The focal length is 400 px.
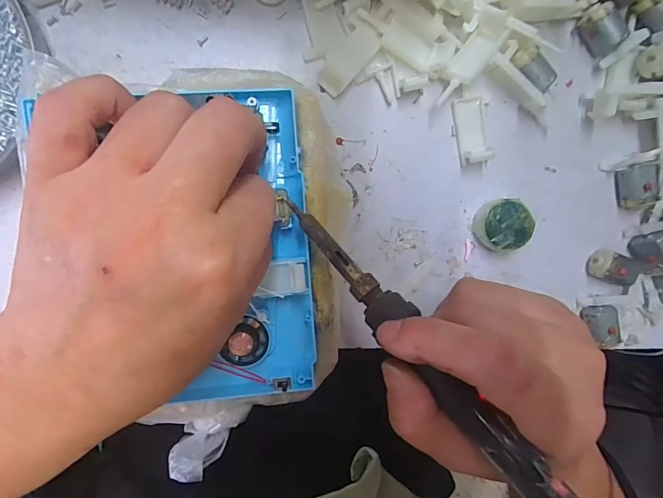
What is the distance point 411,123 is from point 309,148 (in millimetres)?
79

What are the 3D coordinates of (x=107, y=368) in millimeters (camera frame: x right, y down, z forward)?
(-74, 39, 132)

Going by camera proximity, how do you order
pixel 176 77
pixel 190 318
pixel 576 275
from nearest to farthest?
1. pixel 190 318
2. pixel 176 77
3. pixel 576 275

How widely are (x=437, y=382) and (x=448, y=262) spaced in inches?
4.62

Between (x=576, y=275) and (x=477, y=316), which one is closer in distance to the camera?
(x=477, y=316)

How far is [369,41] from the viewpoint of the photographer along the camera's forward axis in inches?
9.29

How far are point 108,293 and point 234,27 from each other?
0.19 meters

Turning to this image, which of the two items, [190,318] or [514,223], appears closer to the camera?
[190,318]

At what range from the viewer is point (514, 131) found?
258 mm

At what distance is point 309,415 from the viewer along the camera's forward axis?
1.166 ft

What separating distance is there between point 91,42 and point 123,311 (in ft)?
0.63

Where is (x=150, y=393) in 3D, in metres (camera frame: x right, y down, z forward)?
(-0.064, 0.051, 0.142)

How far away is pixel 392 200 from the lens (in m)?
0.26

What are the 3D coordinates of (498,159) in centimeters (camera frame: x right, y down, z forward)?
(10.9, -5.8, 26.0)

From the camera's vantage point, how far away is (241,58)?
0.797 ft

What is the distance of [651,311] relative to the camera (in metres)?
0.28

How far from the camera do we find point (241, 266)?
0.14m

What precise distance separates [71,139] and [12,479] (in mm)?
117

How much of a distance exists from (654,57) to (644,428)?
54.9 centimetres

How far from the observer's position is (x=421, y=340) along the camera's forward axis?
14.7 centimetres

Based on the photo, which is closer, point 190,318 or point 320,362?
point 190,318

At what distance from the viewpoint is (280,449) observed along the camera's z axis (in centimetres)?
34.6

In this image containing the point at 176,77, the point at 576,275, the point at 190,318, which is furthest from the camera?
the point at 576,275
